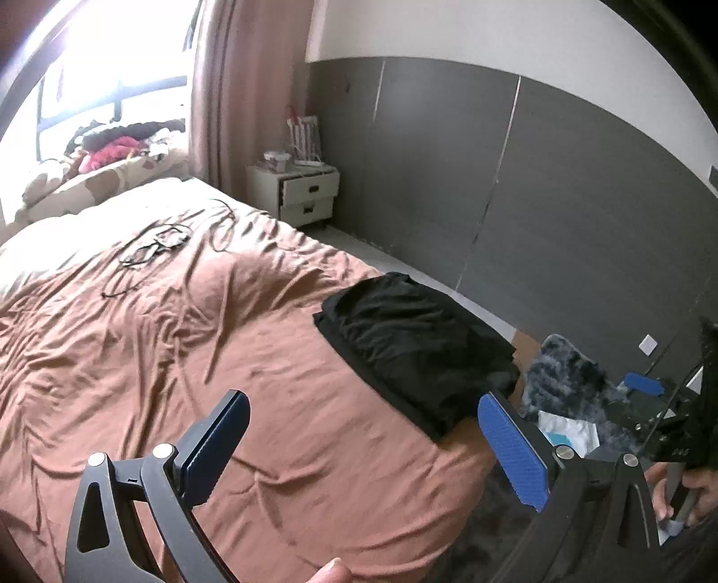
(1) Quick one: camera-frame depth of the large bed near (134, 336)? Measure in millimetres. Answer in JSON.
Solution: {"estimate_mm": 389}
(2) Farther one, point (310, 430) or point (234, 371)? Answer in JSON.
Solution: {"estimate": "point (234, 371)"}
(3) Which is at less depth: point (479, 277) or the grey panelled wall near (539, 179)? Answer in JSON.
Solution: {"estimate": "grey panelled wall near (539, 179)"}
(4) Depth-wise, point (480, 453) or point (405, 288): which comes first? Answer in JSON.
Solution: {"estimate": "point (480, 453)"}
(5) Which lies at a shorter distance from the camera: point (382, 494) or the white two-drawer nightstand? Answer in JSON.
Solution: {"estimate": "point (382, 494)"}
